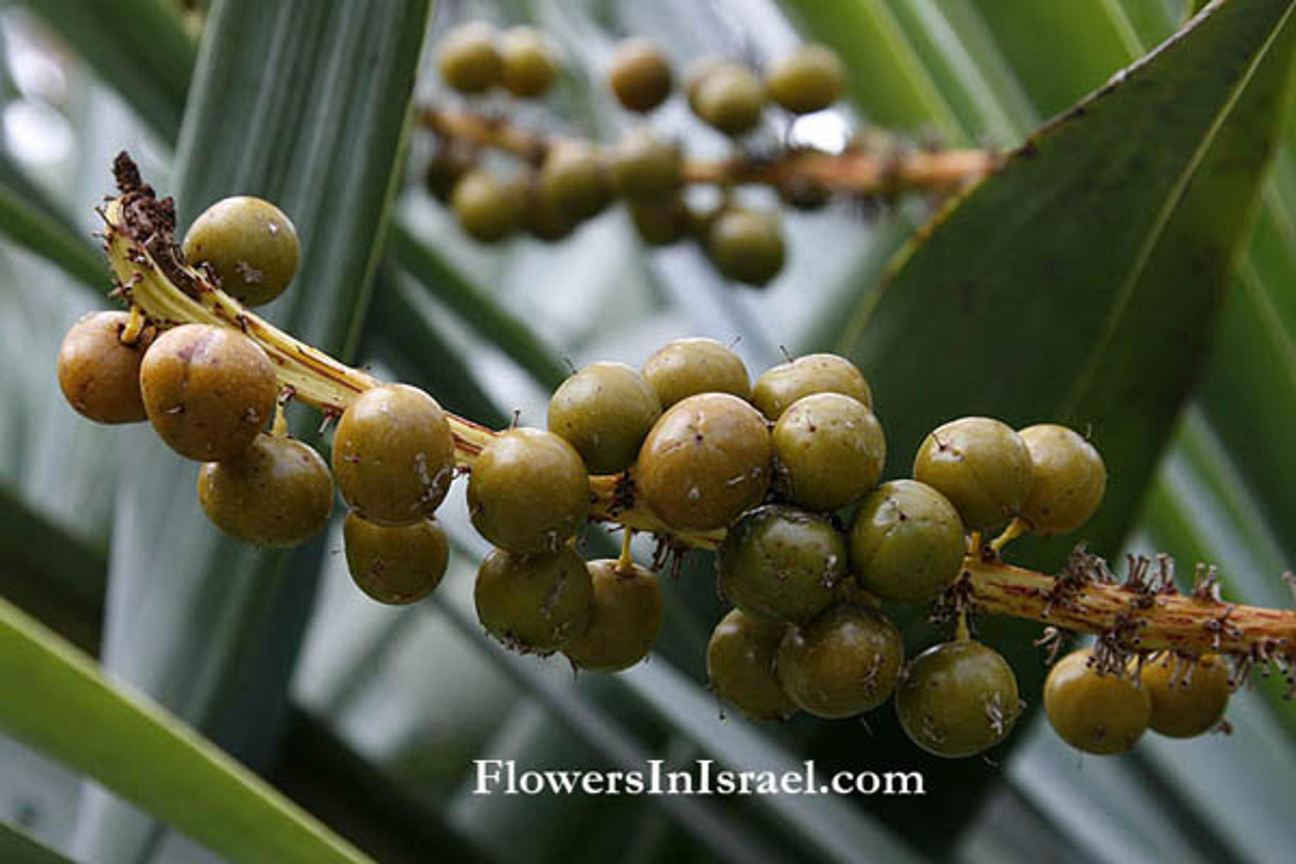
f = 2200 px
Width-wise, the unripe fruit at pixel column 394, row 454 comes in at 1.2 cm.
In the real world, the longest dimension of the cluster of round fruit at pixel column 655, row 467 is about 12.8 cm.
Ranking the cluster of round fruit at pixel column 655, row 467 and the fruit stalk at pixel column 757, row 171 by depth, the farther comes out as the fruit stalk.
